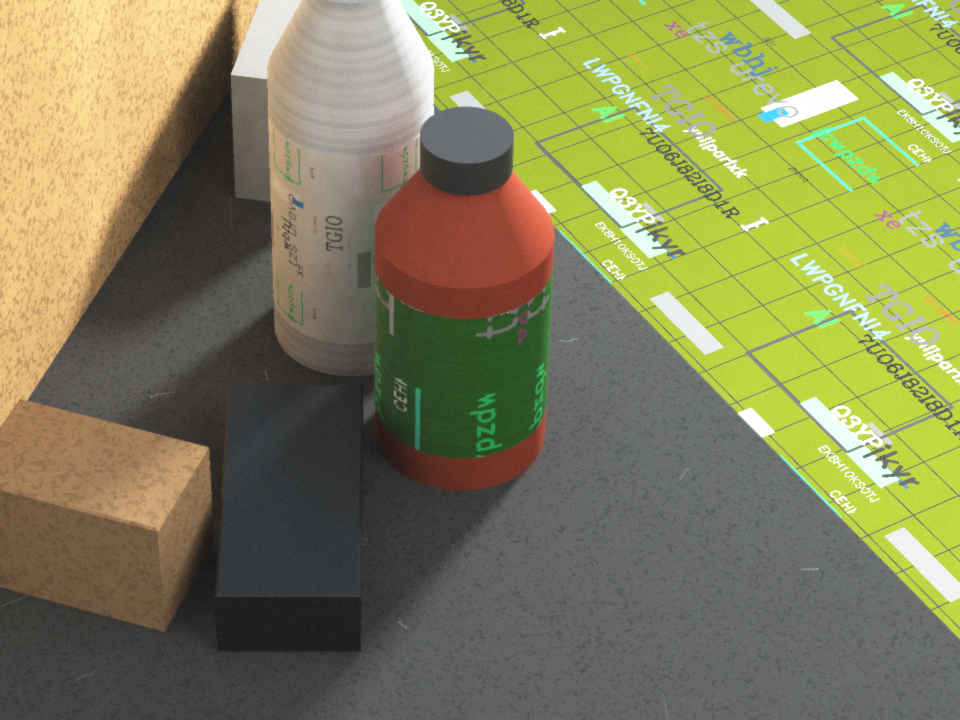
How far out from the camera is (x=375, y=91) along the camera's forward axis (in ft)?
3.31

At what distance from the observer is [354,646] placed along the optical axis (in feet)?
3.22

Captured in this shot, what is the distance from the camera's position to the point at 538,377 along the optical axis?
3.373 ft

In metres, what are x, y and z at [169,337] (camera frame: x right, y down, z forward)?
(-0.111, -0.008, 1.098)

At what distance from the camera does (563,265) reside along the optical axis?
113.3 cm

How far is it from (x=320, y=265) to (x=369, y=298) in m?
0.02

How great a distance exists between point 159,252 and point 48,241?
0.08 meters

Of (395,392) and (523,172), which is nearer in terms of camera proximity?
(395,392)

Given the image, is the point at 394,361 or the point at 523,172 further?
the point at 523,172

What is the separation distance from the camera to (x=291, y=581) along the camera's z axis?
38.21 inches

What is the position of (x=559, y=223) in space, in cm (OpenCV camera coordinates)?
(5.6, -9.7, 217.3)

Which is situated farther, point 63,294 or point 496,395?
point 63,294

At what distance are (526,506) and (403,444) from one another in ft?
0.15

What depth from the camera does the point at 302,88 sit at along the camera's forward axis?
1011 millimetres

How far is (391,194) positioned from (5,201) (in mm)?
129

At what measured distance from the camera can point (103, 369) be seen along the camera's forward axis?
1084 millimetres

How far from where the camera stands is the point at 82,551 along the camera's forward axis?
0.98 meters

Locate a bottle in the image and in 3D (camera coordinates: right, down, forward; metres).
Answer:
(462, 310), at (-0.006, -0.016, 0.989)
